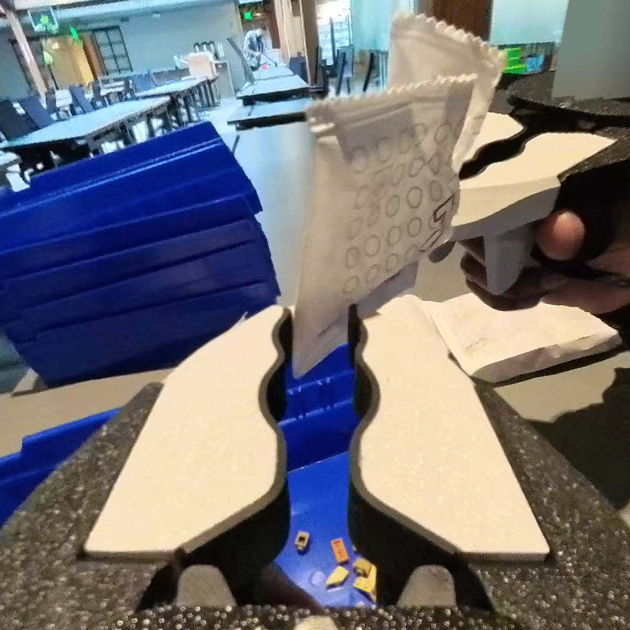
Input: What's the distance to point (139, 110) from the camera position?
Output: around 4600mm
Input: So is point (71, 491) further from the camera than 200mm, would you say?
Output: no
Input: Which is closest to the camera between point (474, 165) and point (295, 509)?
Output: point (474, 165)
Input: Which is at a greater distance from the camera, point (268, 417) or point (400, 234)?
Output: point (400, 234)
